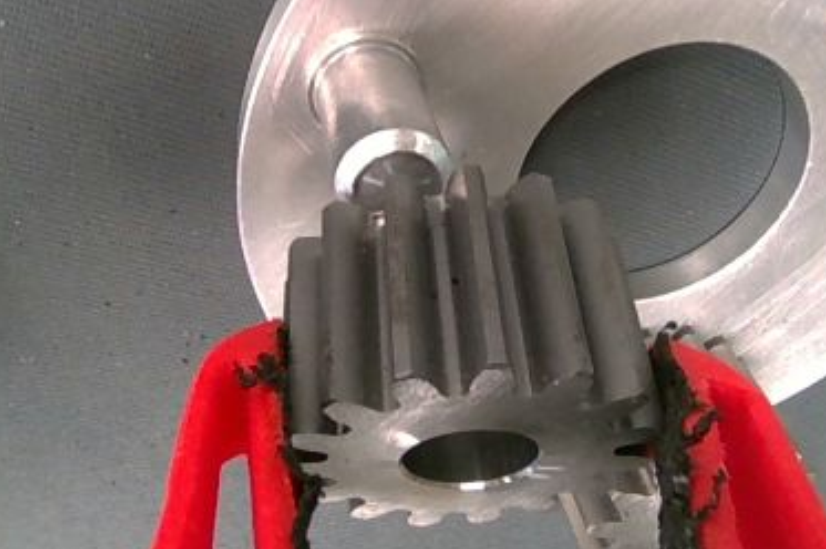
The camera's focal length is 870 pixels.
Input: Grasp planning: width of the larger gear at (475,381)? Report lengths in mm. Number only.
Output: 35
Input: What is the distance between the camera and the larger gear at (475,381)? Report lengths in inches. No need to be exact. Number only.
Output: 3
